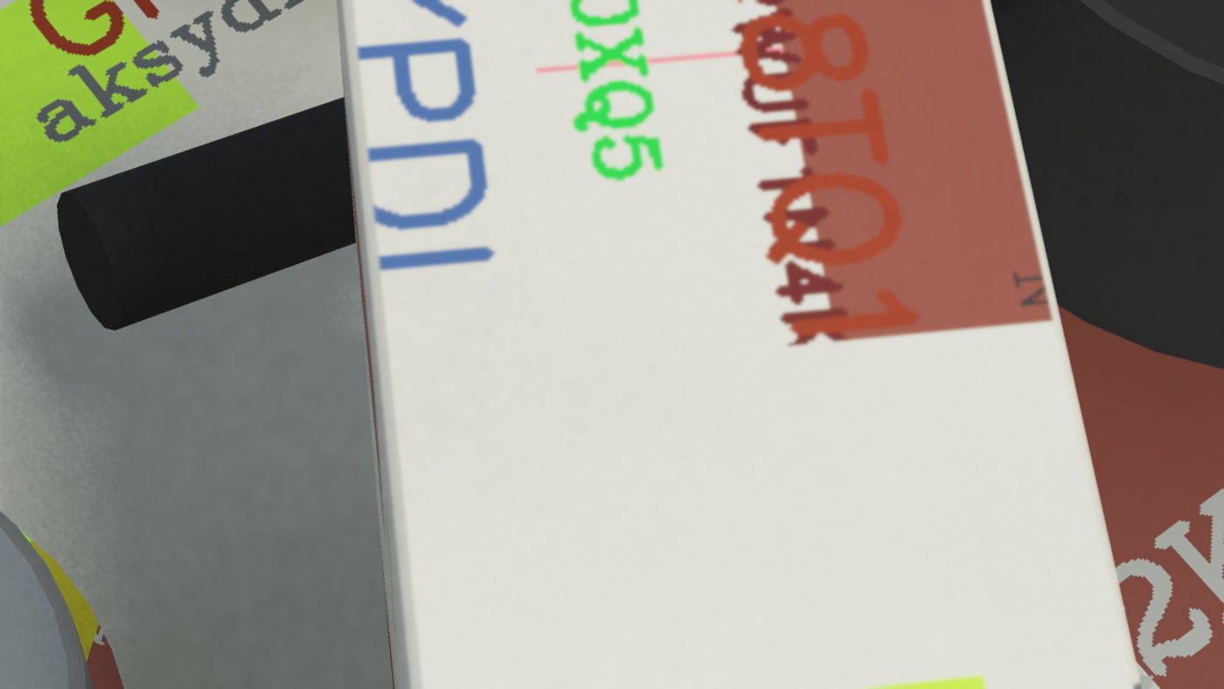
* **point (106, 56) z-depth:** 581 millimeters
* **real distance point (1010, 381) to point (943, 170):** 19 millimeters
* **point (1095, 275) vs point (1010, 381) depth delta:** 327 millimeters
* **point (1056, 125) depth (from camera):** 515 millimeters
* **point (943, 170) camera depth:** 228 millimeters
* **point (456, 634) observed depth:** 208 millimeters
